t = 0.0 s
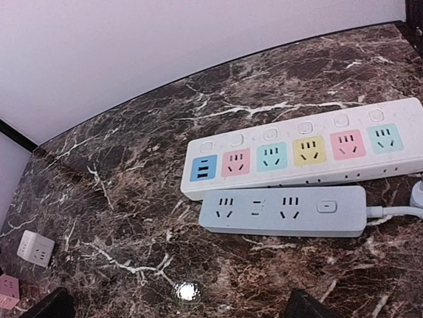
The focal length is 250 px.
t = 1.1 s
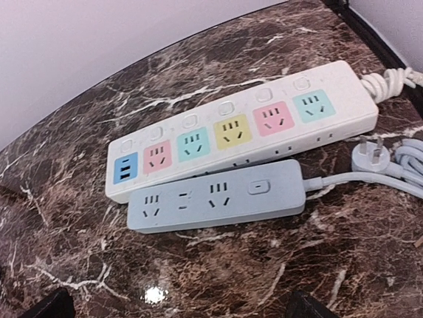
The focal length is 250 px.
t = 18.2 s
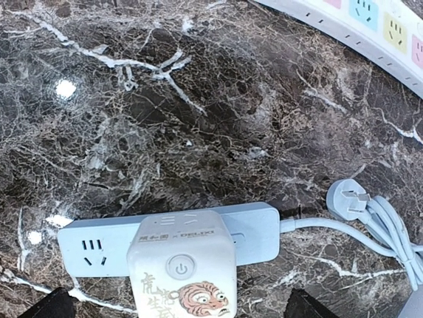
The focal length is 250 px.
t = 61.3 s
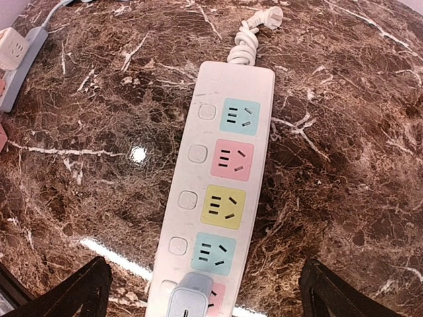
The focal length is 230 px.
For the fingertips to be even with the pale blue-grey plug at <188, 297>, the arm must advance 20 millimetres.
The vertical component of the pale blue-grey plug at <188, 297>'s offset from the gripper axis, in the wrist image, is 58 millimetres down.
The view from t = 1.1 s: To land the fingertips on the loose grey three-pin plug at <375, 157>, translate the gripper 161 millimetres right, 31 millimetres up and 95 millimetres forward.
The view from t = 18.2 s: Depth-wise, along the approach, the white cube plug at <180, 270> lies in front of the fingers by 26 millimetres.
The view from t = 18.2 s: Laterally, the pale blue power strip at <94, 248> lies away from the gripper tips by 66 millimetres left.
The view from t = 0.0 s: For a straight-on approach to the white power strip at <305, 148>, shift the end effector 129 millimetres right and 11 millimetres up.
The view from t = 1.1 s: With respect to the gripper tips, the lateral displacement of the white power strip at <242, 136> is 58 millimetres right.
